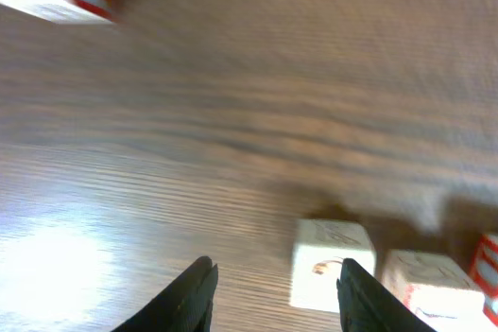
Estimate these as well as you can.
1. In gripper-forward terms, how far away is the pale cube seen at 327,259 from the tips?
approximately 1.0in
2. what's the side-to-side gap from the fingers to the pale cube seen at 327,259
right 0.8in
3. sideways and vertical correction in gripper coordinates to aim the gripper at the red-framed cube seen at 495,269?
right 3.7in / down 1.0in
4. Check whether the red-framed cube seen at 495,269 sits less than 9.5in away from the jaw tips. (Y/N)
Y
